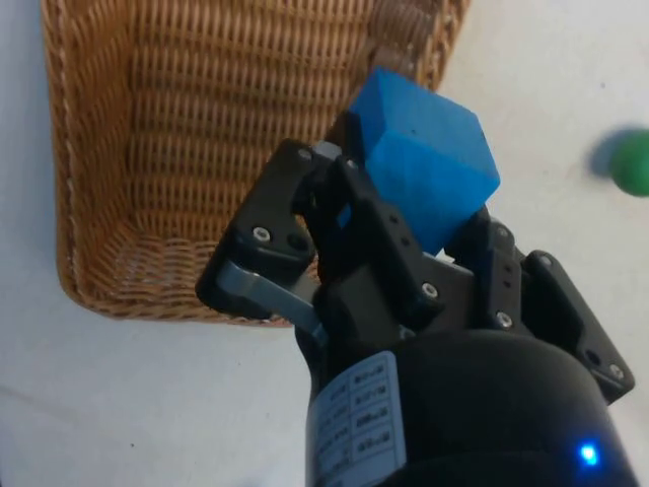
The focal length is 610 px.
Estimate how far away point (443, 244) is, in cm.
21.6
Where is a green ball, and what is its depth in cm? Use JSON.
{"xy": [630, 161], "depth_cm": 39.2}
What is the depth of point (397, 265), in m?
0.152
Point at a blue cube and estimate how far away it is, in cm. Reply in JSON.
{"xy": [429, 159], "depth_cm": 19.7}
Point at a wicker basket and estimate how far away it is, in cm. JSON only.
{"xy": [176, 95], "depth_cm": 35.6}
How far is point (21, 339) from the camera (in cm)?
48.5
